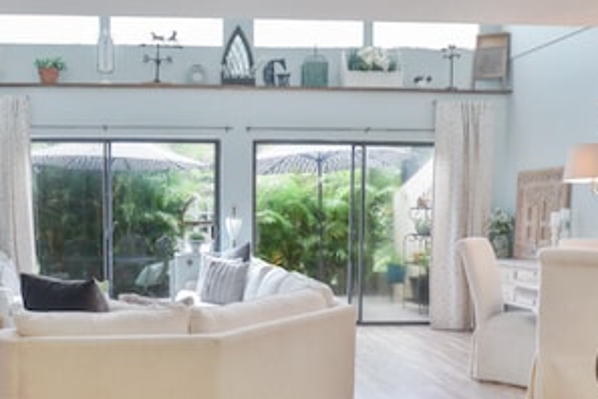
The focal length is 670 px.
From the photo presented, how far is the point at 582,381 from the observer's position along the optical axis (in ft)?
14.0

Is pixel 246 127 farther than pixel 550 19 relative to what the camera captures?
Yes

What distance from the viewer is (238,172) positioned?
708 cm

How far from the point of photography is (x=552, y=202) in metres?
6.72

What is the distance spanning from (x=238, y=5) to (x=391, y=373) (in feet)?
9.82

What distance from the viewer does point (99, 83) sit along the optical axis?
22.2 ft

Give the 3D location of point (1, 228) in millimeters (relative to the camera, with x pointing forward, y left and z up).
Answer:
(6434, 3025, -287)

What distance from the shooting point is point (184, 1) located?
3.78m

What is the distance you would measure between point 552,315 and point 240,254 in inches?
97.3

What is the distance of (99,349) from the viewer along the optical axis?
2.69 m

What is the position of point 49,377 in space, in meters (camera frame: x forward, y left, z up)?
(2.64, 1.04, -0.75)

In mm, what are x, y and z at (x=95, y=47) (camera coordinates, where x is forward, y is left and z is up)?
(6878, 2124, 1586)

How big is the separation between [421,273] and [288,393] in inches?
177

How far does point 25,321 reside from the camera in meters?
2.70

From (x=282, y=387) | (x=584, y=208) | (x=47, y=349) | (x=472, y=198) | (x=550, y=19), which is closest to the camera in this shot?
(x=47, y=349)

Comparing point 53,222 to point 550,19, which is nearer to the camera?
point 550,19

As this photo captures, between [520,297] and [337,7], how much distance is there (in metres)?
3.07

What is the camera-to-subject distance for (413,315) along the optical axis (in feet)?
24.7

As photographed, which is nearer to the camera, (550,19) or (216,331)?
(216,331)

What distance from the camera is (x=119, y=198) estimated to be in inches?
271

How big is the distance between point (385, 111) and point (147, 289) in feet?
10.2

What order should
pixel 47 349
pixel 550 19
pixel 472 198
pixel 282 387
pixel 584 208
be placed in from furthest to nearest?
pixel 472 198, pixel 584 208, pixel 550 19, pixel 282 387, pixel 47 349

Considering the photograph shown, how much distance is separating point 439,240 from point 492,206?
2.19 ft
